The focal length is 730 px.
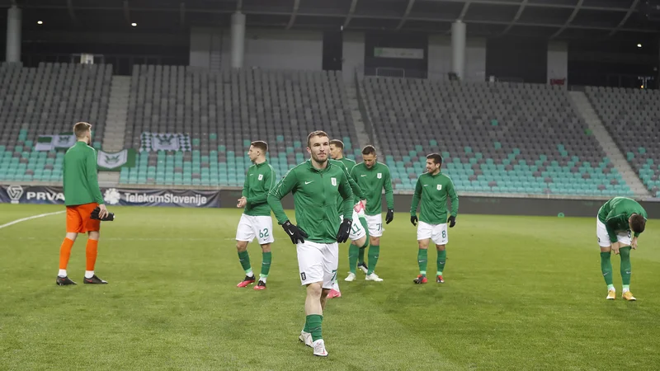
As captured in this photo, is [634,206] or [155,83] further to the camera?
[155,83]

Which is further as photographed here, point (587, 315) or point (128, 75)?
point (128, 75)

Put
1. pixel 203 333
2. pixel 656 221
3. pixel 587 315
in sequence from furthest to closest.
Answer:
1. pixel 656 221
2. pixel 587 315
3. pixel 203 333

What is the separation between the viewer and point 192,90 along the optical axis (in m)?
39.3

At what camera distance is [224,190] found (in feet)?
104

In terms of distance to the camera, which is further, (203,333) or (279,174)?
(279,174)

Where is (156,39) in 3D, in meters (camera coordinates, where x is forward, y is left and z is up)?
(43.34, 10.31, 8.70)

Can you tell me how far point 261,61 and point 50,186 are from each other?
1617 cm

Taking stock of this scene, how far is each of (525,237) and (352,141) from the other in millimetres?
17746

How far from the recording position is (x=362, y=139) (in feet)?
126

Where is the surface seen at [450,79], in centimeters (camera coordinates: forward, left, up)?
(4134, -685, 601)

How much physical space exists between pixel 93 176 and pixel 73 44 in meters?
36.2

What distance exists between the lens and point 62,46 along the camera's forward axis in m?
43.0

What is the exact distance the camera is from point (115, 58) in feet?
142

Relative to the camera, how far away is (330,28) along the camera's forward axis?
42000 millimetres

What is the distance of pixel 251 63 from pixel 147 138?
924 centimetres

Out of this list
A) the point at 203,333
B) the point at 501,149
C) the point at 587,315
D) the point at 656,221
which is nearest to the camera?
the point at 203,333

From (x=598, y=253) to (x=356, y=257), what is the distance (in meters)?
7.13

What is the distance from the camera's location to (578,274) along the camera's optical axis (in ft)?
40.7

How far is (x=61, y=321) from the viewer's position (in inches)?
293

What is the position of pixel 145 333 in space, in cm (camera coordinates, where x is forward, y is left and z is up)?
(700, 177, -142)

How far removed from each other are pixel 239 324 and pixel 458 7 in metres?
34.2

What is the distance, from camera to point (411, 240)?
18.5 m
